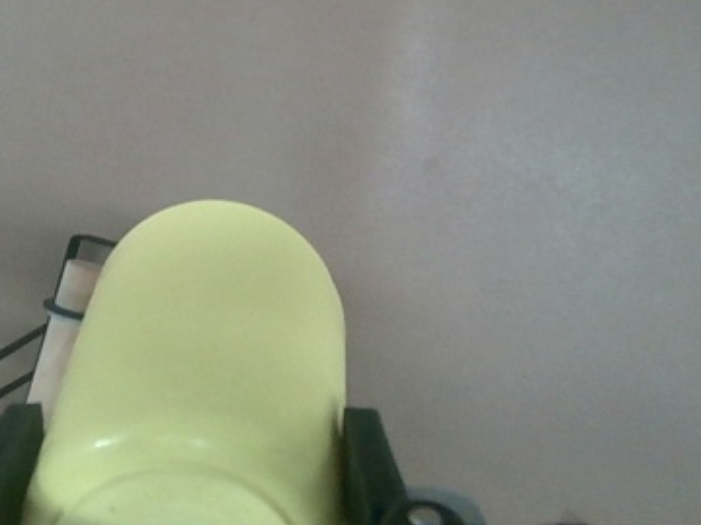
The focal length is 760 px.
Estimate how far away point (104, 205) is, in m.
0.414
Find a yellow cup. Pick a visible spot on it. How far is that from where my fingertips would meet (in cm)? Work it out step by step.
Where the fingertips would meet: pixel (197, 443), depth ≈ 16.4 cm
Yellow cup: pixel (184, 508), depth ≈ 12.4 cm
Forward = object depth - fingertip depth = 12.4 - 16.4 = -4.0 cm
Right of the fingertips ≈ 0.0 cm
Down from the fingertips ≈ -0.4 cm
Distance = √(forward² + right² + down²) = √((-4.0)² + 0.0² + (-0.4)²) = 4.0 cm
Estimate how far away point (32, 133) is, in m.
0.422
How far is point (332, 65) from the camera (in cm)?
40.0
